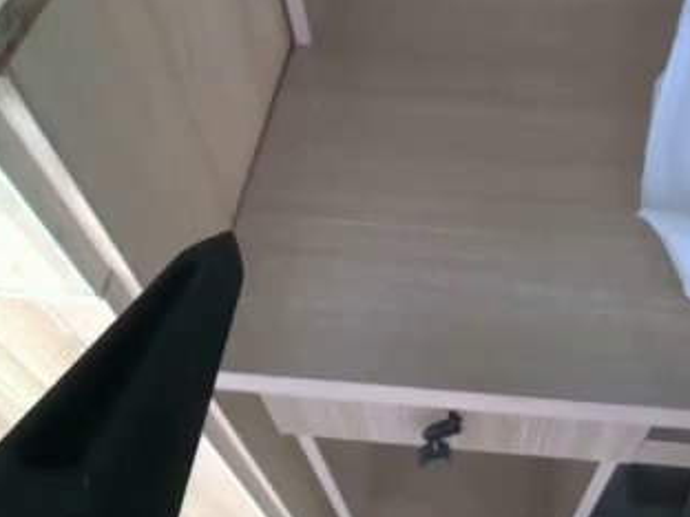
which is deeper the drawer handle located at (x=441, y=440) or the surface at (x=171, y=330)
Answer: the drawer handle located at (x=441, y=440)
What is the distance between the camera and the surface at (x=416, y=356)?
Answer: approx. 0.480 meters
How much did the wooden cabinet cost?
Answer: Can't tell from a photo
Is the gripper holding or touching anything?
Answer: Nothing that I can see
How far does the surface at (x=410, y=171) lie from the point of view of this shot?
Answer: approx. 0.574 meters
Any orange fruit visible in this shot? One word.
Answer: No
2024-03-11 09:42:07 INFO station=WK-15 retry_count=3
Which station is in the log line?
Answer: The station is WK-15.
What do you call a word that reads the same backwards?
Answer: A palindrome
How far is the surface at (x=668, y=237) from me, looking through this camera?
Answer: approx. 0.434 meters
